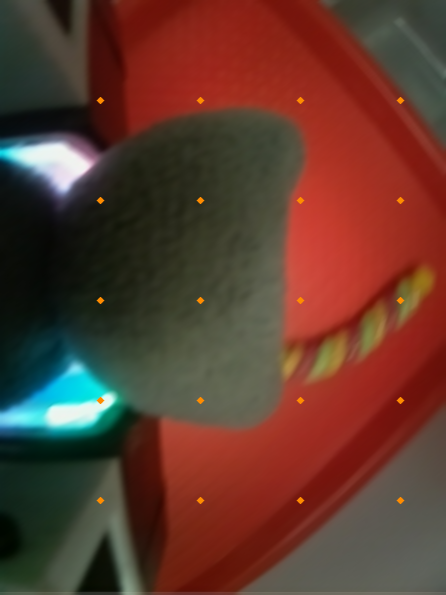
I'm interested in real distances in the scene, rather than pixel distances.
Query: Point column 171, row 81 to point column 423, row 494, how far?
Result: approx. 0.325 m
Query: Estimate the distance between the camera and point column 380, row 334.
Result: approx. 0.174 m
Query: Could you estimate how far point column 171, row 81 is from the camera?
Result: approx. 0.167 m
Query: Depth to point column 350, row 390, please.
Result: approx. 0.189 m
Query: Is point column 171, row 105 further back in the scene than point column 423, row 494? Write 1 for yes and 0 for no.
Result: 0
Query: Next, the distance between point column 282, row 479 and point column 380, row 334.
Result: approx. 0.110 m
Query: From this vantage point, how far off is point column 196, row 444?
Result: approx. 0.180 m
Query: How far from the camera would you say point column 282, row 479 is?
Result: approx. 0.188 m
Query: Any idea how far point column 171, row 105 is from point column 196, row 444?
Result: approx. 0.196 m
